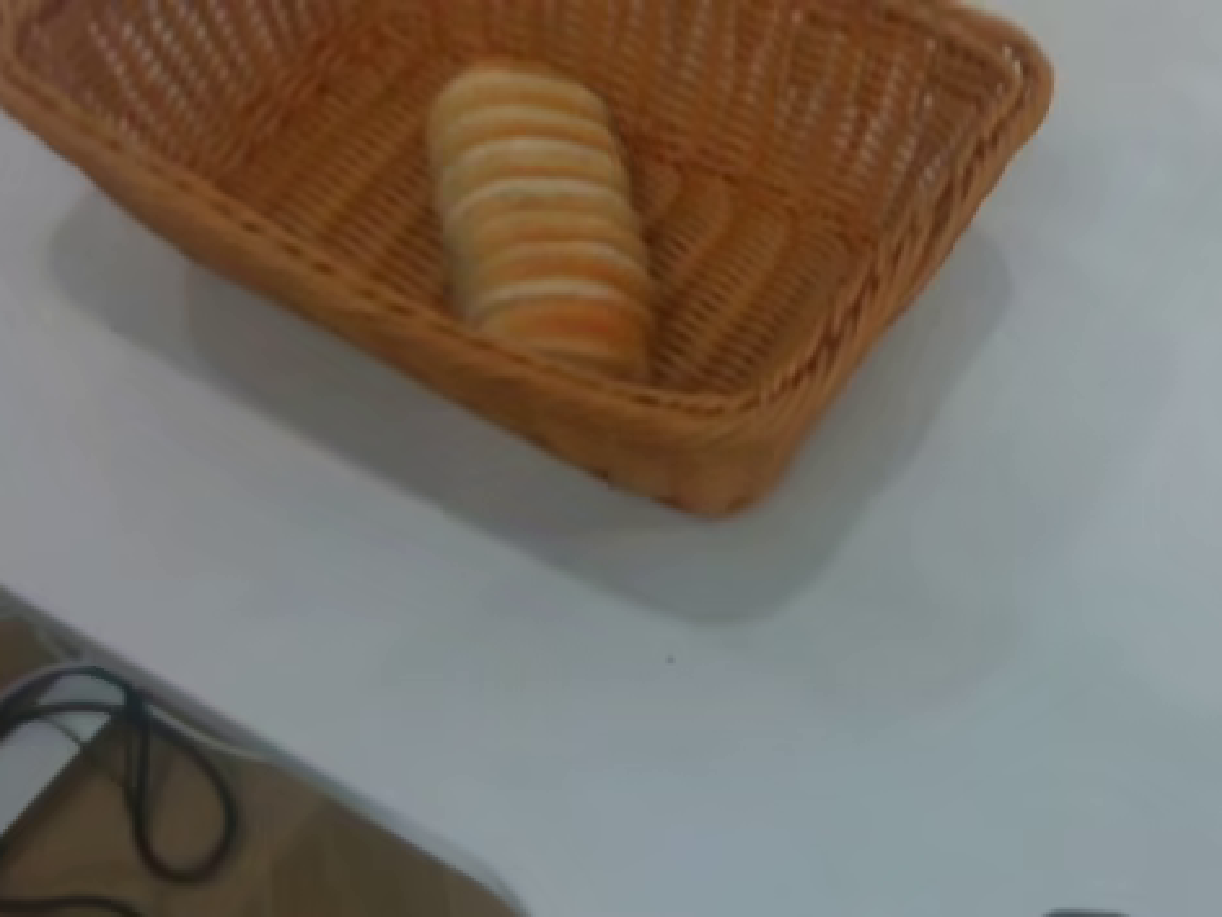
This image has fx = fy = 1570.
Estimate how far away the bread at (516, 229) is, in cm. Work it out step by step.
True span ≈ 6.1 cm
Opposite edges: (446, 244), (632, 206)
Span in pixels = sqrt((632 - 446)^2 + (244 - 206)^2) = 190 px
Distance from the camera = focal length * true span / span in pixels = 1570 * 6.1 / 190 = 50.4 cm
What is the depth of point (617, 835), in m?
0.46
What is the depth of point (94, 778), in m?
1.42
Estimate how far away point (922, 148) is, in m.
0.53
